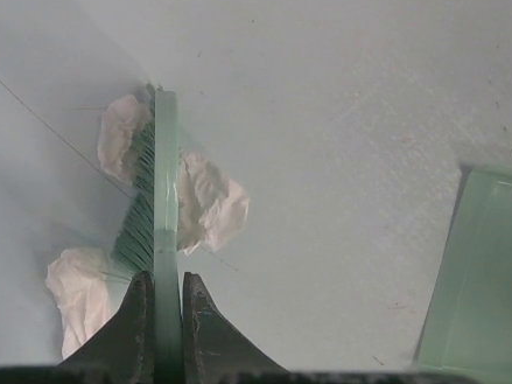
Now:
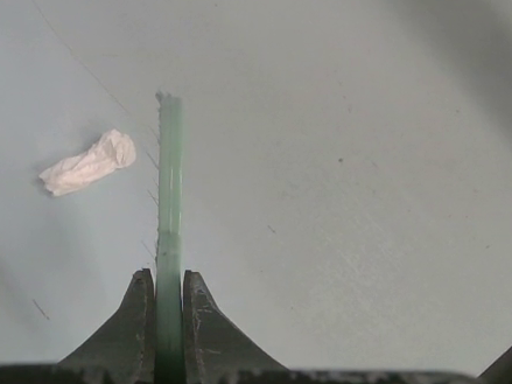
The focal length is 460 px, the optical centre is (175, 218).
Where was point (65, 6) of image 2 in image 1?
[3, 26]
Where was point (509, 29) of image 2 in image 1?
out of view
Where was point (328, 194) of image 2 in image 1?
[469, 299]
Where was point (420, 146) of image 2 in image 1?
out of view
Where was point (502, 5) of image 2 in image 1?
out of view
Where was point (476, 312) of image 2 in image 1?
out of view
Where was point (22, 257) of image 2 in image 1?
out of view
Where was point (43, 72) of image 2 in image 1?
out of view
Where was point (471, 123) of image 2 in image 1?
out of view
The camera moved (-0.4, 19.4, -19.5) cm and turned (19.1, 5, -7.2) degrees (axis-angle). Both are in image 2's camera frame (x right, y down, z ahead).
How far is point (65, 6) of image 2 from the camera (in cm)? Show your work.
Match in image 1: (3, 26)
Lens distortion: small
With the camera's turn undone = (3, 26) rotated by (-19.1, -5, 7.2) degrees = (-13, 165)
Disparity in y = 165 - 6 = 159 px
Pixels from centre = 165 - 218 = -53 px
Depth = (focal length * move down - pixels from centre * move ahead) / disparity = (460 * 19.4 - (-53) * (-19.5)) / 159 = (8924 - 1033.5) / 159 = 7890.5 / 159 = 49.6 cm
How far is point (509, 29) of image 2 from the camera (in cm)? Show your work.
Match in image 1: out of view, so can't triangulate
Estimated depth ~ 50.0 cm
